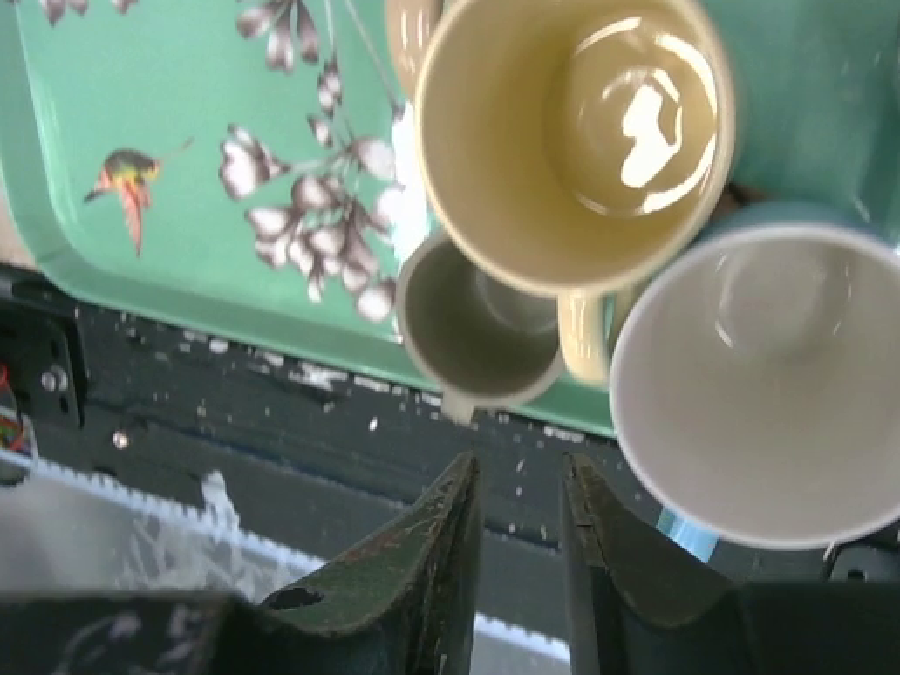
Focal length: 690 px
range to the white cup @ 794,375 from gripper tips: 139 millimetres.
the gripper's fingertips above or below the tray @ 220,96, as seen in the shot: Below.
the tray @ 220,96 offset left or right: 136 millimetres left.
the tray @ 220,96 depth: 298 millimetres.
